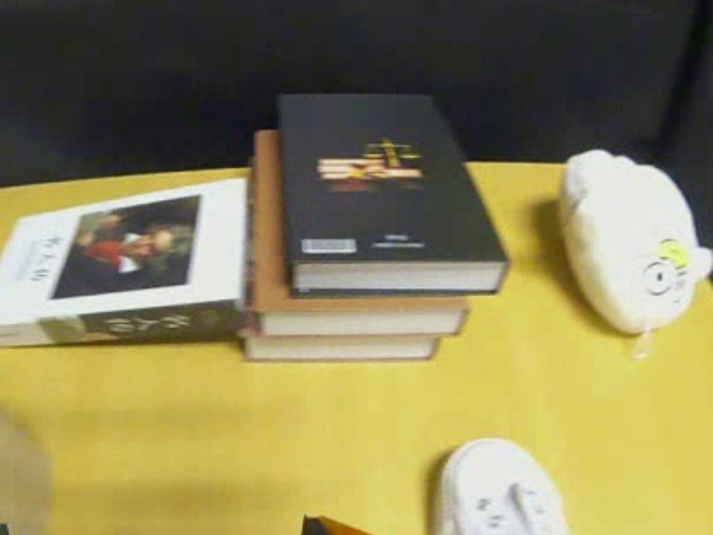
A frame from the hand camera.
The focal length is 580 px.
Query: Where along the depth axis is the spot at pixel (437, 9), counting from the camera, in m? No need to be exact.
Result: 0.70
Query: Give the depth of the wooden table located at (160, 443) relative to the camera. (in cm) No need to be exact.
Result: 43
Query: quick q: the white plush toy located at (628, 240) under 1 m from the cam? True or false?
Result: true
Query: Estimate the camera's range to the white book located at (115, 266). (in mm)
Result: 491
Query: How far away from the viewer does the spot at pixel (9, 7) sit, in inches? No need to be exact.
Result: 22
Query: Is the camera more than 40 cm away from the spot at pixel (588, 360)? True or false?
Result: true
